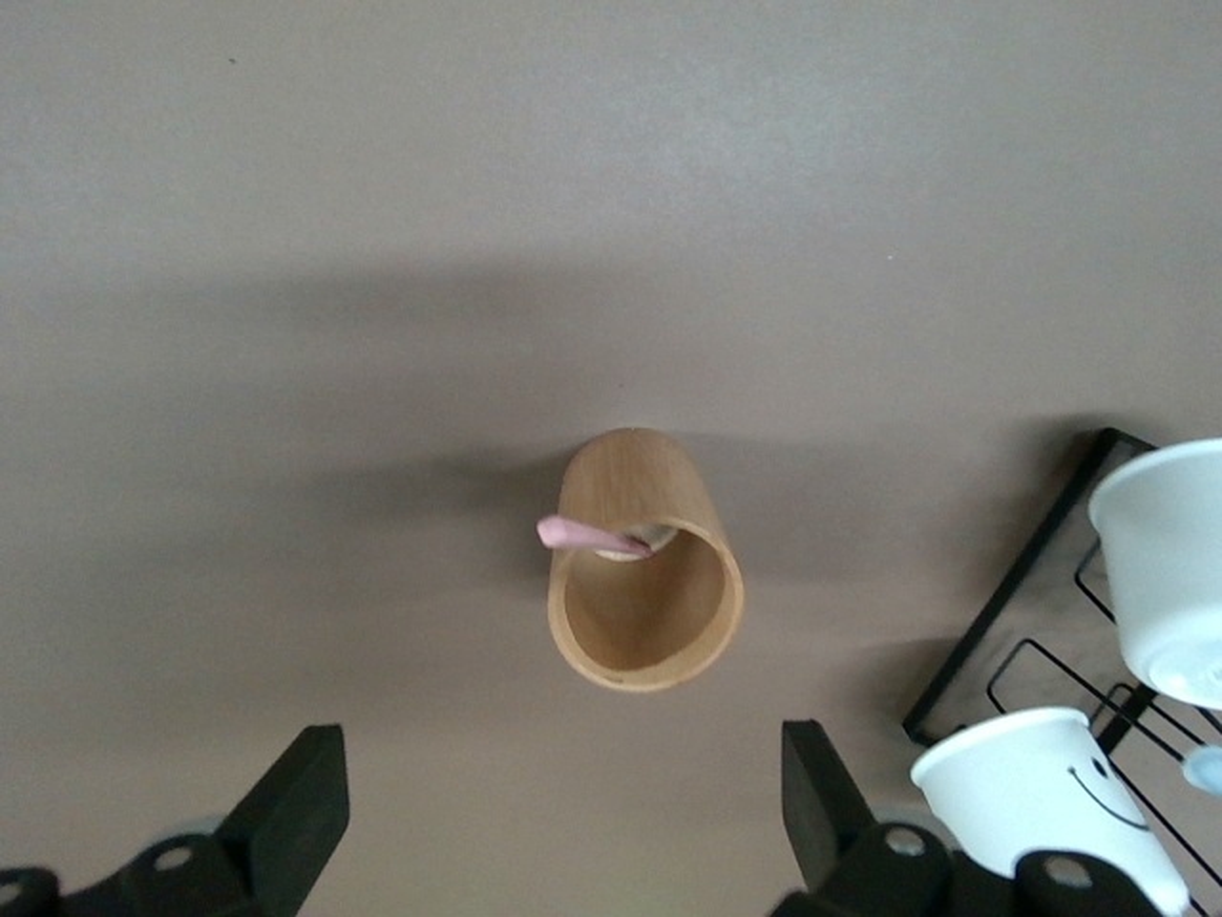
Query: To pick up the brown cylinder, how wide is it across?
[a] 12 cm [b] 5 cm [c] 8 cm
Result: c
Query: Find the distance between the brown cylinder and the camera.
[a] 19 cm [b] 39 cm [c] 9 cm
Result: b
